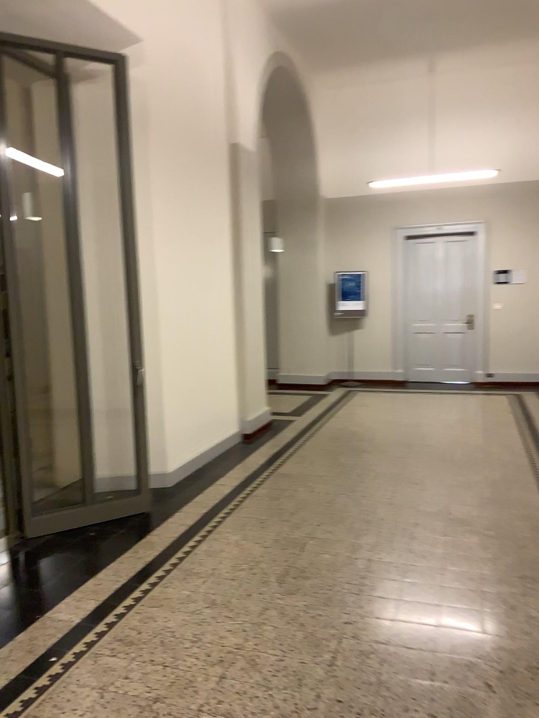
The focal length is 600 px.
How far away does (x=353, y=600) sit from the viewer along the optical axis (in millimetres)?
2928

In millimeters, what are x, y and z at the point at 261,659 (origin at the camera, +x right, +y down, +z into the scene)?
(-30, 1274, 2471)

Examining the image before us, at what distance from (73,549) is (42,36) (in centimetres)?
323

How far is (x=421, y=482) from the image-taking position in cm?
461

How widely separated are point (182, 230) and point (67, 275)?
4.47 ft

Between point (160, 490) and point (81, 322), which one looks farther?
point (160, 490)

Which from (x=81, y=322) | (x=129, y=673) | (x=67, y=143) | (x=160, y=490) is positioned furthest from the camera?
(x=160, y=490)

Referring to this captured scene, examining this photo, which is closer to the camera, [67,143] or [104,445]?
[67,143]

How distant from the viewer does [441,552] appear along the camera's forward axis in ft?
11.3

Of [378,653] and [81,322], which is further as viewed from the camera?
[81,322]

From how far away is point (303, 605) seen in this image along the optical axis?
2.88 m

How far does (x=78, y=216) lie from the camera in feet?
14.9

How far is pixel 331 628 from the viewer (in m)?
2.68

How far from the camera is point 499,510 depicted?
4.01 m

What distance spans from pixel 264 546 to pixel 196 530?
52 cm

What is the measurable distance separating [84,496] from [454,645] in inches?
107

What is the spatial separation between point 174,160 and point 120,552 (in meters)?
3.02

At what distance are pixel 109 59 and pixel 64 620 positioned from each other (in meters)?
3.42

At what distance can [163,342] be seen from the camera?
472cm

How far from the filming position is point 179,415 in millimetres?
4953

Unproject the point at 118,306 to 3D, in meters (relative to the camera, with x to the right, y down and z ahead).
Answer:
(-1.15, -0.35, 4.58)

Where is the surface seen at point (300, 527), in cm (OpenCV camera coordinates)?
(21, 114, 386)

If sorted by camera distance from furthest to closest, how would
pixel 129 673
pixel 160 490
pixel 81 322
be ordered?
1. pixel 160 490
2. pixel 81 322
3. pixel 129 673
